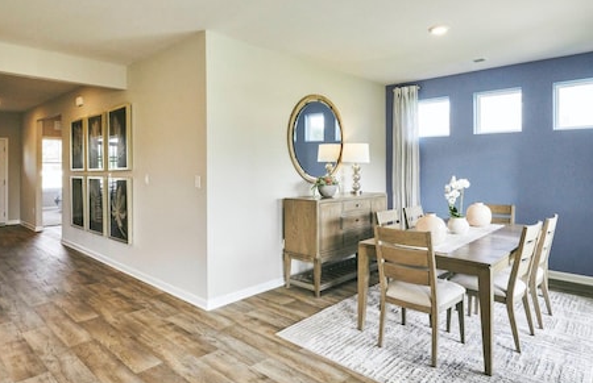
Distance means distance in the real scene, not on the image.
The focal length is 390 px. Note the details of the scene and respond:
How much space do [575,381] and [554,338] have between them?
1.96 feet

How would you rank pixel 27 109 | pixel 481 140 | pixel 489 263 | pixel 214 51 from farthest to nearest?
pixel 27 109, pixel 481 140, pixel 214 51, pixel 489 263

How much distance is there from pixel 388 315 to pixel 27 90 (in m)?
6.13

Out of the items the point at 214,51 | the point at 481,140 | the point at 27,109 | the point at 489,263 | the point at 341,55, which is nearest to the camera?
the point at 489,263

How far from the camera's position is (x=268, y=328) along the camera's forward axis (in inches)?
126

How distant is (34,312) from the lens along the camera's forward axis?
3471mm

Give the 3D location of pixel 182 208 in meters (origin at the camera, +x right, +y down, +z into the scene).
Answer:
(-1.16, 0.16, 3.85)

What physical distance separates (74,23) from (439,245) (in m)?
3.51

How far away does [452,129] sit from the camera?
543 cm

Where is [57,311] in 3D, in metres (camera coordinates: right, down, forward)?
(-2.19, 1.09, 3.51)

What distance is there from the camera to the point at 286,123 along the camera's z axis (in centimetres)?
431

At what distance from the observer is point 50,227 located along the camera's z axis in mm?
8165

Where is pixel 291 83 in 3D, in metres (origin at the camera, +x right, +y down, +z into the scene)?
(-0.06, -1.25, 4.35)

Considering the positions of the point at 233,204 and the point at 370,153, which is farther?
the point at 370,153

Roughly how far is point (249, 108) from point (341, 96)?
5.60 ft

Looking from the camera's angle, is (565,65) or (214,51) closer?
(214,51)

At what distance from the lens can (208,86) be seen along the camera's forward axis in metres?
3.49

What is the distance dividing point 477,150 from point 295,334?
3628mm

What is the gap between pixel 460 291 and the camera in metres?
2.85

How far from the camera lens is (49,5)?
278cm

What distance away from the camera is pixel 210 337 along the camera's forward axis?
119 inches

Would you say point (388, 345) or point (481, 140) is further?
point (481, 140)

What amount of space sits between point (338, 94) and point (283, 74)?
107 cm
